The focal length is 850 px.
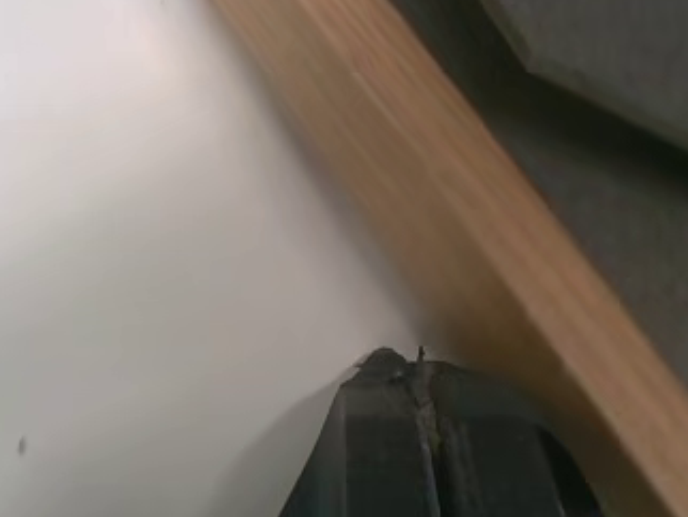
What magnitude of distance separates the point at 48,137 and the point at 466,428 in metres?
0.075

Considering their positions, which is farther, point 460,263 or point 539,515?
point 460,263

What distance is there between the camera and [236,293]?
11.1 cm

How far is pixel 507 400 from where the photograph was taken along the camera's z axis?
0.075 meters

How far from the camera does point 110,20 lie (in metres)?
0.126

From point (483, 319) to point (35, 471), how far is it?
5.5cm

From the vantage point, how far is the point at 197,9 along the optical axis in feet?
0.423

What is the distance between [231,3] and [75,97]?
2.7 centimetres

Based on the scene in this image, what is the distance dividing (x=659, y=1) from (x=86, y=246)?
0.253 ft

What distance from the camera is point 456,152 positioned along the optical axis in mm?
93

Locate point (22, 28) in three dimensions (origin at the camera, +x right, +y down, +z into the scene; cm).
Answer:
(-4.6, -3.3, 12.3)

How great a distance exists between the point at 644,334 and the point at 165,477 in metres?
0.057

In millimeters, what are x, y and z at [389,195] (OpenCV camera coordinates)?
(5, -7, 98)

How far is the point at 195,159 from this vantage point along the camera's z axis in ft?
0.389

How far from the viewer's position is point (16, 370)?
0.334 feet

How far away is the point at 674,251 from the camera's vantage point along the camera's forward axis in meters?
0.097

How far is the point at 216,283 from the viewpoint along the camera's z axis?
11.1 cm

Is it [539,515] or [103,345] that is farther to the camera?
[103,345]

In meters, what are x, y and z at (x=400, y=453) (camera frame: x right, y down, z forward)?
(0.005, 0.017, 0.070)

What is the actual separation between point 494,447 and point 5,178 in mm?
77
